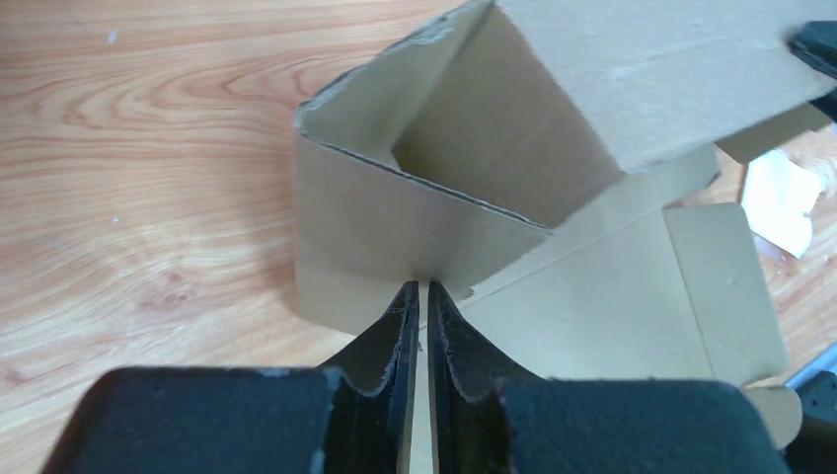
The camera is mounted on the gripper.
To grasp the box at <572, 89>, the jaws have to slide right.
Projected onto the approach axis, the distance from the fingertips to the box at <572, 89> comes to 1 cm.
